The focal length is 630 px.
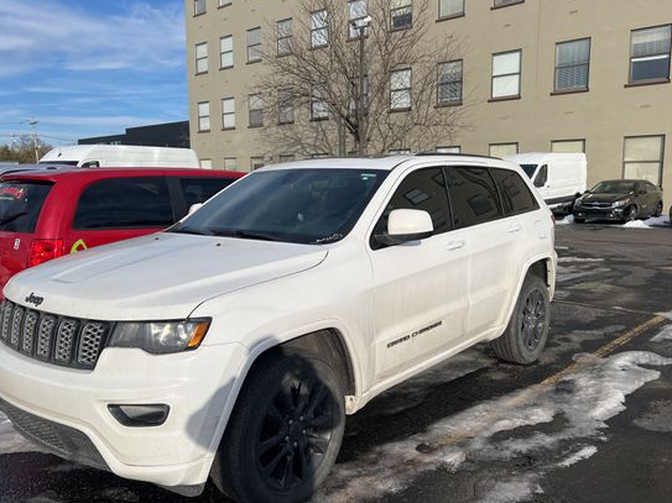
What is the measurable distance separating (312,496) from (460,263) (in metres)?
1.84

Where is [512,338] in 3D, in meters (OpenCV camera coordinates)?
(1.46, 0.72, 5.15)

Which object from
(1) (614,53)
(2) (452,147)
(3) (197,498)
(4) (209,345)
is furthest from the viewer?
(2) (452,147)

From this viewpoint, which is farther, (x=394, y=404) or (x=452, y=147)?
(x=452, y=147)

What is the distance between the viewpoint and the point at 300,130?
31571mm

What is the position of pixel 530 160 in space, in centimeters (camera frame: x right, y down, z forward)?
(625, -295, 2016)

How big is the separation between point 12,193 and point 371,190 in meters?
3.40

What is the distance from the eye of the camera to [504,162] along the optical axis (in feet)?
17.9

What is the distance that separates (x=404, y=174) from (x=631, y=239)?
1362cm

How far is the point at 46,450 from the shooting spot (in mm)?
3019

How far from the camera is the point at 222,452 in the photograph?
2843mm

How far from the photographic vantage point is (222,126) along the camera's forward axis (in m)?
36.6

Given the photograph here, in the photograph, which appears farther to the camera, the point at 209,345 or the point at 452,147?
the point at 452,147

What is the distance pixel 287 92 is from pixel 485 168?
24.6 metres

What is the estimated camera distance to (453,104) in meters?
26.0

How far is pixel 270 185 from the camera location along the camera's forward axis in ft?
14.6

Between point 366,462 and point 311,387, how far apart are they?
31.1 inches

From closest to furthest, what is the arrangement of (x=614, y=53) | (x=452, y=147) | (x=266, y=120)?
(x=614, y=53) < (x=452, y=147) < (x=266, y=120)

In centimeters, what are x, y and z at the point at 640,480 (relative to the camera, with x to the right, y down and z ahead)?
(167, 126, 342)

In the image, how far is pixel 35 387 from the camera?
2860 mm

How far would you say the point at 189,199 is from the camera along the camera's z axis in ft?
20.8

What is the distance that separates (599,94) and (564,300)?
54.7 ft

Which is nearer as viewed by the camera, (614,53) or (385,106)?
(614,53)
